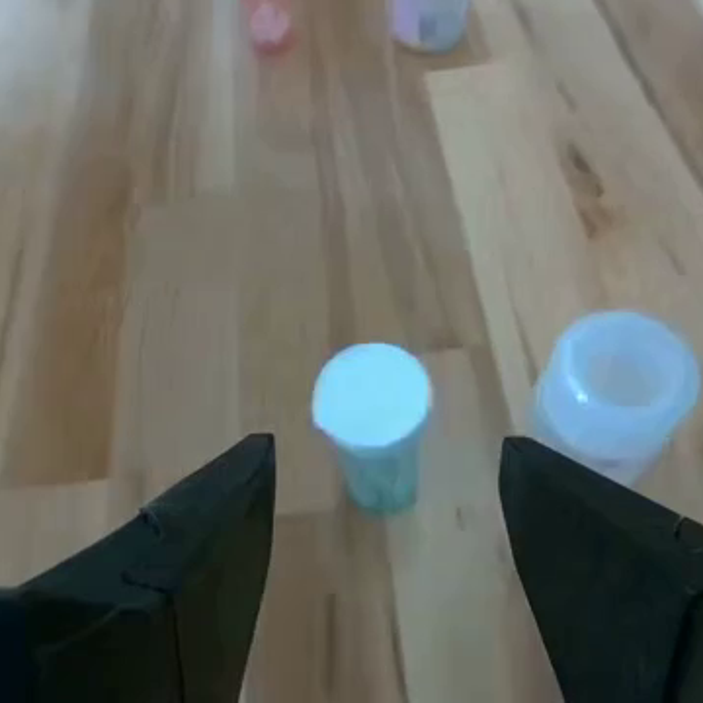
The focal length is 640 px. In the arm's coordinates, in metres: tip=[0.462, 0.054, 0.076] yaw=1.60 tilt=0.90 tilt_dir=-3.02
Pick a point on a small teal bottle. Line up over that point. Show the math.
Small teal bottle: at (372, 424)
Spot straight below the gripper: (413, 575)
Offset right in the image: about -0.006 m
Offset up in the image: about 0.020 m
Image right, in the arm's axes = (cos(yaw), sin(yaw)) = (cos(1.60), sin(1.60)) = (-0.029, 1.000)
Image up, in the arm's axes = (-sin(yaw), cos(yaw)) = (-1.000, -0.029)
Move = offset right * image right + offset up * image up = -0.006 * (-0.029, 1.000) + 0.020 * (-1.000, -0.029) = (-0.020, -0.007) m
Goal = tip + move = (0.462, 0.054) + (-0.020, -0.007) = (0.442, 0.047) m
Length of the move = sqrt((-0.020)^2 + (-0.007)^2) = 0.021 m
Already lined up (within 0.02 m)? 0.021 >= 0.02, so no
